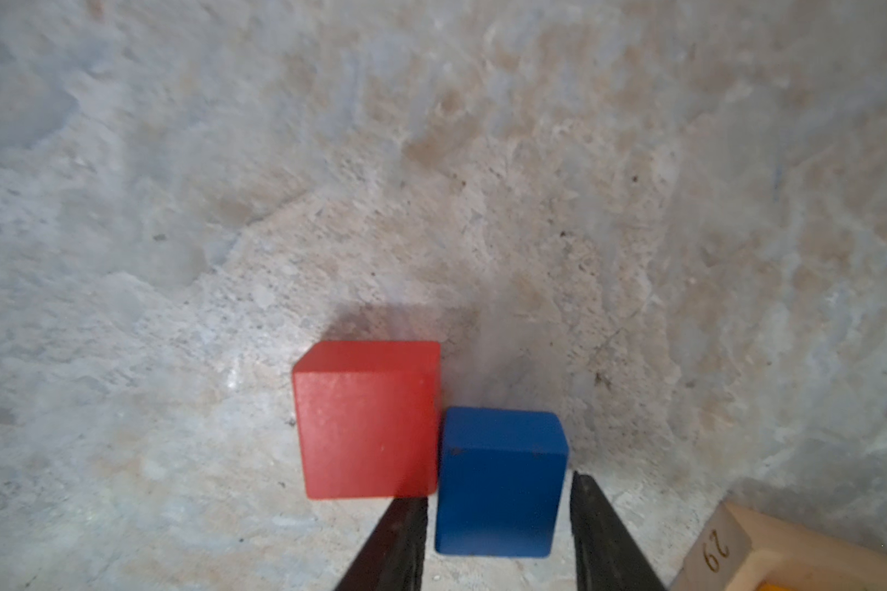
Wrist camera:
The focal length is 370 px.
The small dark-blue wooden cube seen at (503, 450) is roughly 2.9 cm across.
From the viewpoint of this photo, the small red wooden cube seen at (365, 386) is 7.8 cm away.
